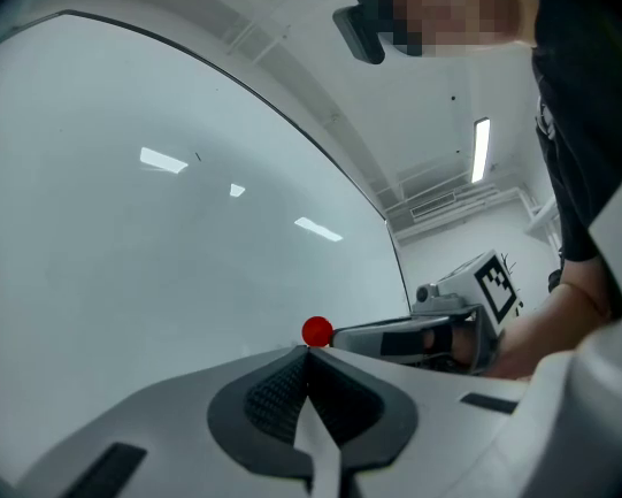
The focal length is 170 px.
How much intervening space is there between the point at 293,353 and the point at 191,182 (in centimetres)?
16.8

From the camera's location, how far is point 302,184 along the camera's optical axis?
0.981 feet

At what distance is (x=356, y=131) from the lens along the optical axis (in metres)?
2.08

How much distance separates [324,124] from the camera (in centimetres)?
206.8

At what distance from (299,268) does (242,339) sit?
0.11 metres

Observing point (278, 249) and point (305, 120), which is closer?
point (278, 249)

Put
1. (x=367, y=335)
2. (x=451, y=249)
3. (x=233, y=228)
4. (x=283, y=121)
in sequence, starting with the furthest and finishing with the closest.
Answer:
(x=451, y=249) → (x=283, y=121) → (x=233, y=228) → (x=367, y=335)

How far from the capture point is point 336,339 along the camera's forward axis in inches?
5.84

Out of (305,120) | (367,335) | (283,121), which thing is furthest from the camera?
(305,120)

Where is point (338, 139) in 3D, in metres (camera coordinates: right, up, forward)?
(0.400, 1.587, 2.298)

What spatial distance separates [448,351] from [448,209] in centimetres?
402.7

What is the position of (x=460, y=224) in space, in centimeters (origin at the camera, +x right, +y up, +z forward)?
(328.8, 58.2, 315.6)

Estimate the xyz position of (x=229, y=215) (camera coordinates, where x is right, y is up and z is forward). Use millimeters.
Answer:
(-81, 34, 162)

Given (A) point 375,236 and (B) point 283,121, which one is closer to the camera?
(B) point 283,121

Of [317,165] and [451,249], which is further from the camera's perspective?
[451,249]

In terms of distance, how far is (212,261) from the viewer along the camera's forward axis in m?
0.13

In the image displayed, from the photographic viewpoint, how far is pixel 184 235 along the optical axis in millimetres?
121

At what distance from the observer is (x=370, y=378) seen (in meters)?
0.06

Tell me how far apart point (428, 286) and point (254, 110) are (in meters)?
0.39

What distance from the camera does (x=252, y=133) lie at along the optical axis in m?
0.24

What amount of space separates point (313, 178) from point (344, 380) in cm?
34.3

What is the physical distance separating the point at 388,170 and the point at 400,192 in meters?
0.72

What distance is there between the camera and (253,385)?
0.184ft
